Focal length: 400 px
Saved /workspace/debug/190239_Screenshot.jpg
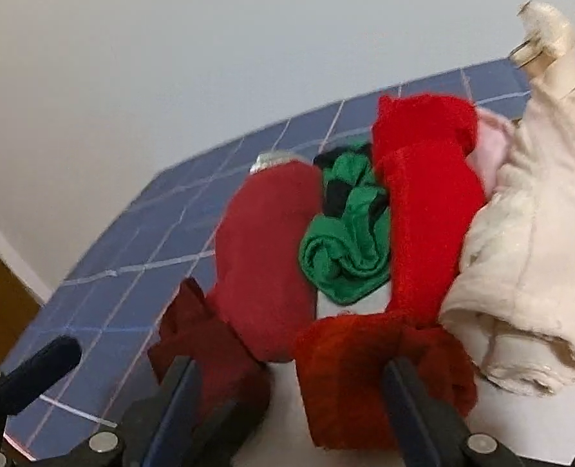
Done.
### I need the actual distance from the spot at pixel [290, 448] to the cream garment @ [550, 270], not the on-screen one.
13.7cm

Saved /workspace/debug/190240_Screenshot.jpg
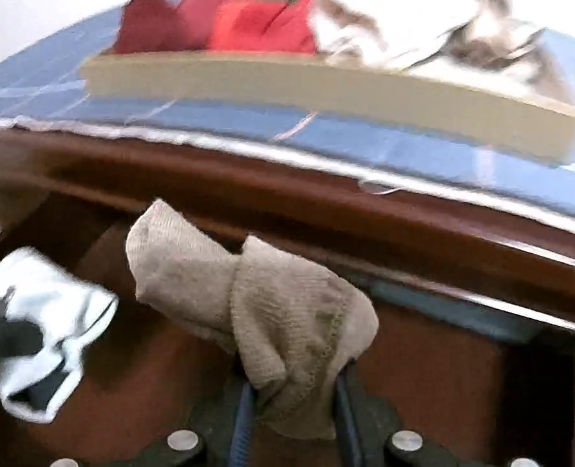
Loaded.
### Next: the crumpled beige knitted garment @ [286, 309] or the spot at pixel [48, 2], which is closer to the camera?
the crumpled beige knitted garment @ [286, 309]

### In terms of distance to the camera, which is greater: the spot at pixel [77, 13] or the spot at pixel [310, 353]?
the spot at pixel [77, 13]

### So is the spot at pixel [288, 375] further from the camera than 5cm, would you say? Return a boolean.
true

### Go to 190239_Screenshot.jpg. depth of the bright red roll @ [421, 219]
18.2cm

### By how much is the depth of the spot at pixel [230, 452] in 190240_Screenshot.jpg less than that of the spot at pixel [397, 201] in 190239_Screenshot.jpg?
13.2cm

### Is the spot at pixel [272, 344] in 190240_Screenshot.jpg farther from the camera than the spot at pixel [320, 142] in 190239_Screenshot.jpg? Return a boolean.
false

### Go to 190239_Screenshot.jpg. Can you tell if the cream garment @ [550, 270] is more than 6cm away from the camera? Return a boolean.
true

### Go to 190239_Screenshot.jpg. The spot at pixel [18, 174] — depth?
98.4cm

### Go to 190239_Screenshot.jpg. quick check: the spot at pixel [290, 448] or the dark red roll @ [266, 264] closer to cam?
the spot at pixel [290, 448]

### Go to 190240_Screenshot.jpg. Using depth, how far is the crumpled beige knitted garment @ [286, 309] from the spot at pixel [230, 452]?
4.2cm

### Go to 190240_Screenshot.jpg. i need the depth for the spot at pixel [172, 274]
11.8cm

